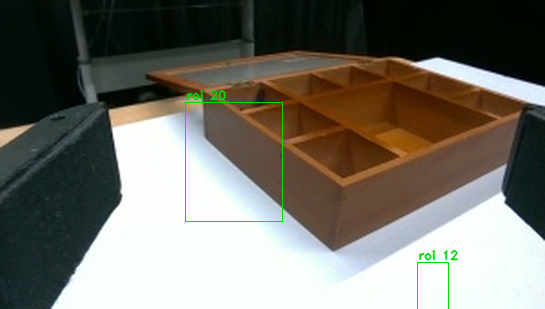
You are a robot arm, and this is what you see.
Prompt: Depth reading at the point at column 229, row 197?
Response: Roughly 31.6 centimeters.

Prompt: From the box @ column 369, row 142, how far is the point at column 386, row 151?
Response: Roughly 1.6 centimeters.

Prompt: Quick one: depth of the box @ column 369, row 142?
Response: Roughly 29.4 centimeters.

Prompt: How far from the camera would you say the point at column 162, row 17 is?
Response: Roughly 205.1 centimeters.

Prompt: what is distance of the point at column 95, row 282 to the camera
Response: Roughly 23.6 centimeters.

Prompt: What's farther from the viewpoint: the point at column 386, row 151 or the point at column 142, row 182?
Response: The point at column 142, row 182.

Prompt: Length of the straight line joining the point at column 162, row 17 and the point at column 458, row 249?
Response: Roughly 207.5 centimeters.

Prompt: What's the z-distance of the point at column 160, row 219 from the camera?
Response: Roughly 29.0 centimeters.

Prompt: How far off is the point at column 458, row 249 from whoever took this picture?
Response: Roughly 26.4 centimeters.

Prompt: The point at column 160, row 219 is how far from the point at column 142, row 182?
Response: Roughly 5.5 centimeters.

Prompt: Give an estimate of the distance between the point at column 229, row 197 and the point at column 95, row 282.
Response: Roughly 11.4 centimeters.

